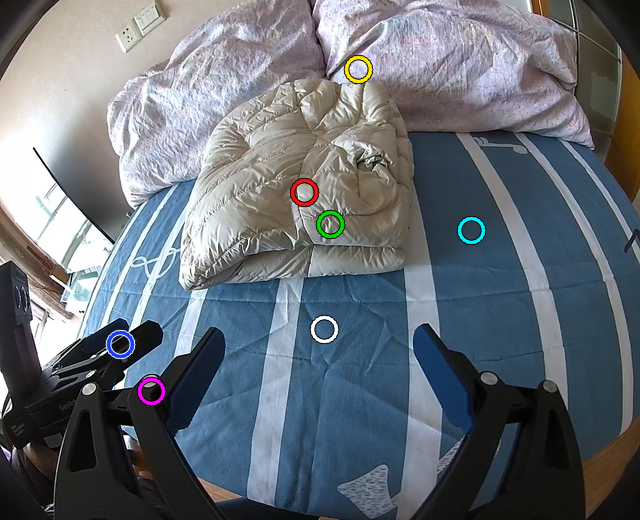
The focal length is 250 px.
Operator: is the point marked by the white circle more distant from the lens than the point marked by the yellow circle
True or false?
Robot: false
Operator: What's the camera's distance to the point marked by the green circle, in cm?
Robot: 19.4 cm
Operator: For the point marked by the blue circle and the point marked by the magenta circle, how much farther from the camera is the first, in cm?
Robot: 5.2 cm
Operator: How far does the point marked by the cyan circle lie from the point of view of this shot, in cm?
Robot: 23.4 cm
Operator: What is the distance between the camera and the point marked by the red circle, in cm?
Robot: 20.5 cm
